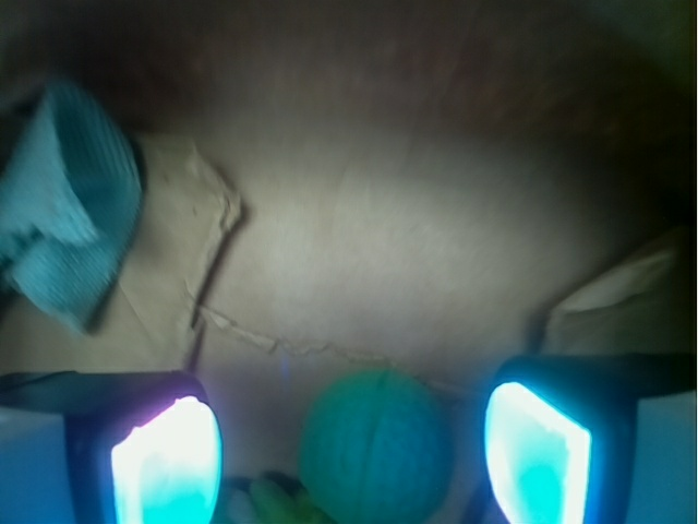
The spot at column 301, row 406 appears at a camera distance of 11.2cm.
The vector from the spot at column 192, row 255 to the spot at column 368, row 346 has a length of 6.5cm.
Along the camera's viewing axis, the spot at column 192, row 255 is 11.9cm out.
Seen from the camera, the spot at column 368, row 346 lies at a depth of 11.0cm.
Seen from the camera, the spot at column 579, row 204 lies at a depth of 10.5cm.
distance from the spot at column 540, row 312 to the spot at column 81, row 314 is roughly 15.1cm
